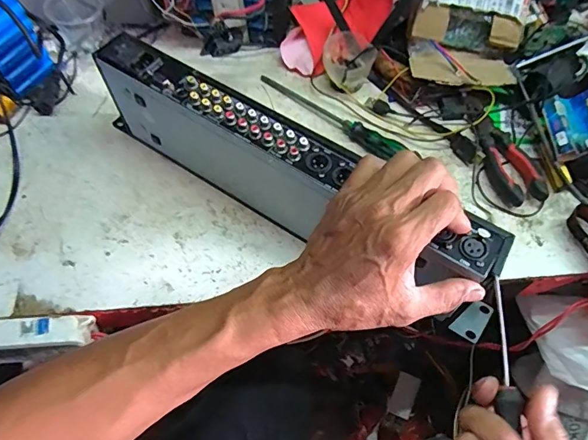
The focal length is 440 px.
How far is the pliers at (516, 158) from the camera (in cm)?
50.2
